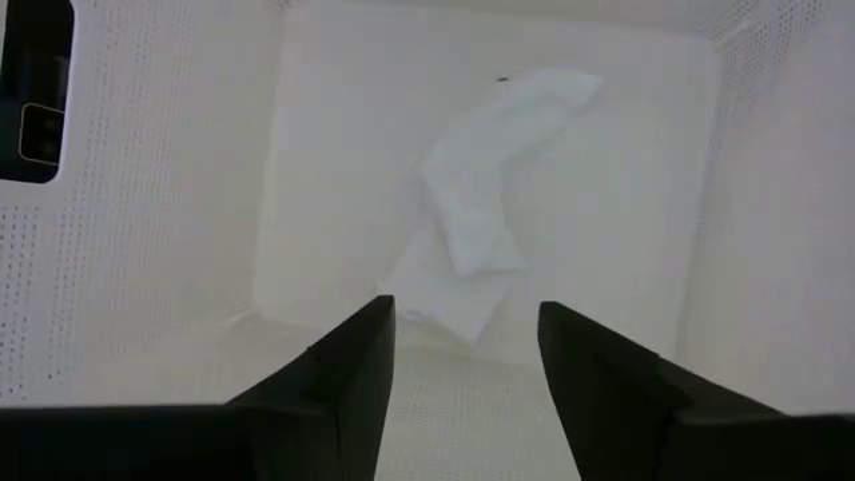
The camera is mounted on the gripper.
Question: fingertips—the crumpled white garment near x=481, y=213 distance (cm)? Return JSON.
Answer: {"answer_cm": 23.5}

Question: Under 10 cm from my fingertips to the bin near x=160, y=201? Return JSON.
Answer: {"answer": false}

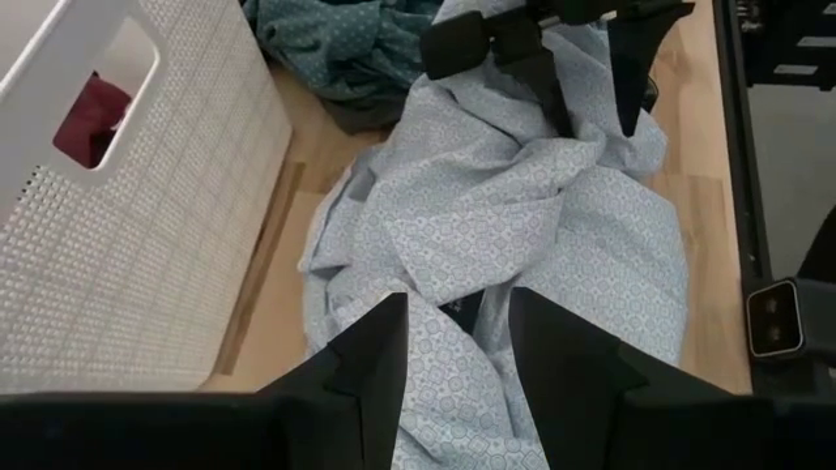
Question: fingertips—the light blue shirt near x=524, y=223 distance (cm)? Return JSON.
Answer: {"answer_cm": 16.1}

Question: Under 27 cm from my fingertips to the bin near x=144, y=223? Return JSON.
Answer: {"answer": true}

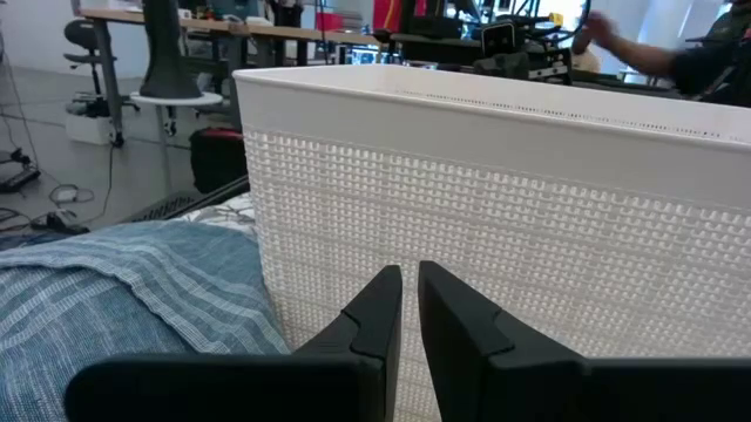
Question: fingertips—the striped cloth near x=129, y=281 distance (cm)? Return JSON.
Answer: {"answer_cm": 14.5}

